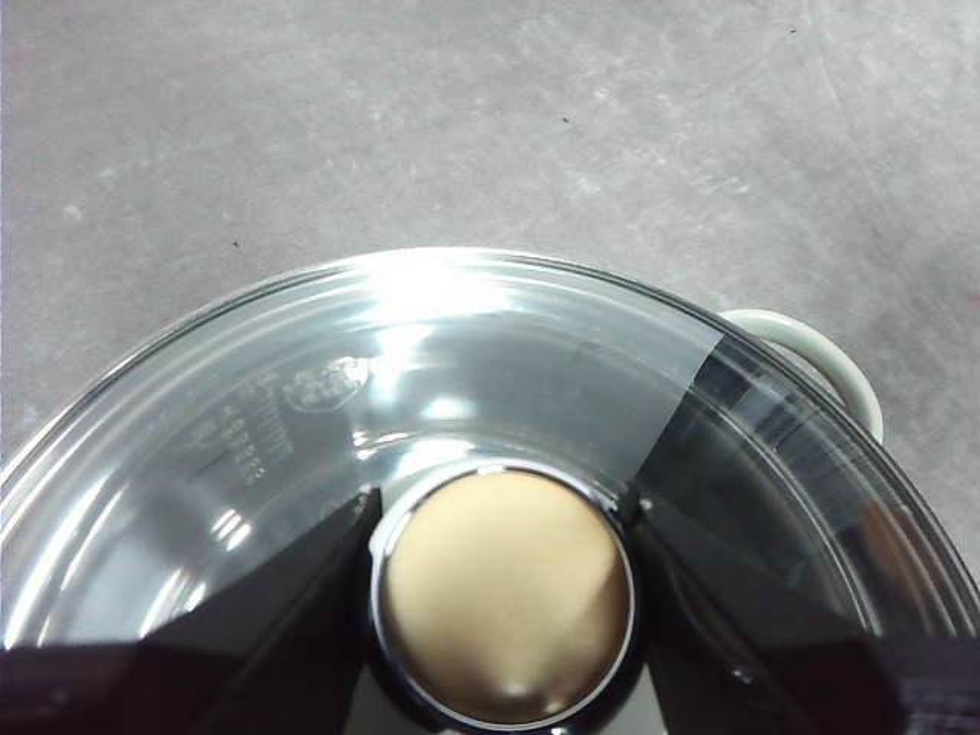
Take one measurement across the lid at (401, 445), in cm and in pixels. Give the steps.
Actual size ≈ 22.1 cm
Edge pixels: (24, 450), (871, 439)
Apparent size = √((871 − 24)² + (450 − 439)²) = 847 px
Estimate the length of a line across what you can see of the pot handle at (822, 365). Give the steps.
Actual size ≈ 5.3 cm
Edge pixels: (753, 310), (881, 412)
Apparent size = √((881 − 753)² + (412 − 310)²) = 164 px
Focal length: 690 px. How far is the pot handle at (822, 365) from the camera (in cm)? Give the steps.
Depth = focal length × actual size / apparent size = 690 × 5.3 / 164 = 22.3 cm
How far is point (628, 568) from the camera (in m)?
0.113
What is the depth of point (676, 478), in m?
0.221
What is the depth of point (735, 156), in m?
0.459
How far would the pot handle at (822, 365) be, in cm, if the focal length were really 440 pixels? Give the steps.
Depth = focal length × actual size / apparent size = 440 × 5.3 / 164 = 14.2 cm
